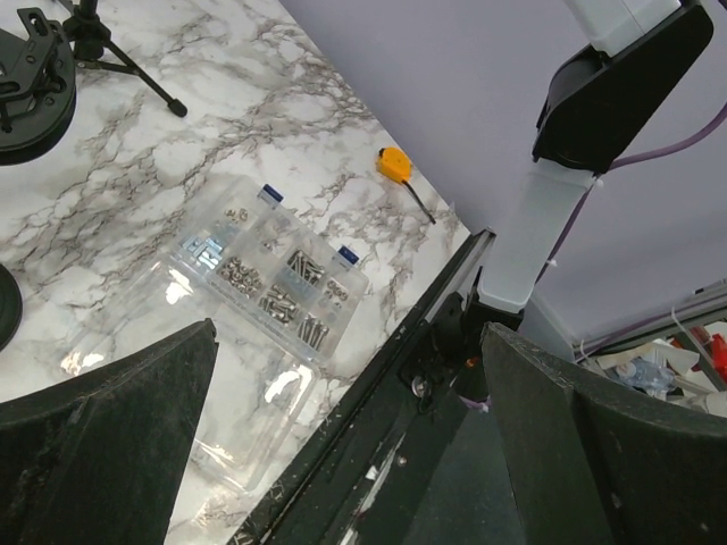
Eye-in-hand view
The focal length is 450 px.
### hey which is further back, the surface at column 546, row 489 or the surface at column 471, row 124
the surface at column 471, row 124

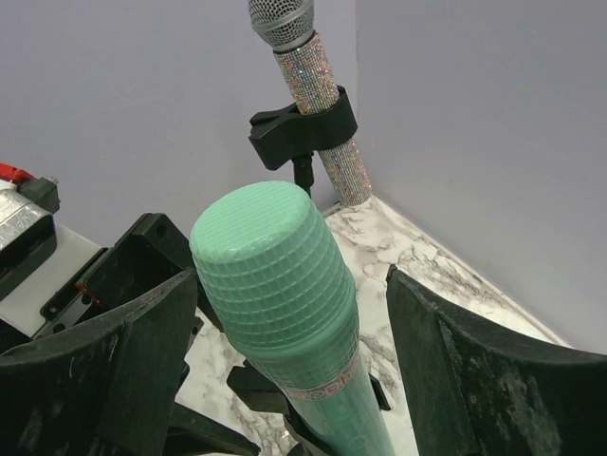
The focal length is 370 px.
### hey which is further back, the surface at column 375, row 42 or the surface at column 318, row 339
the surface at column 375, row 42

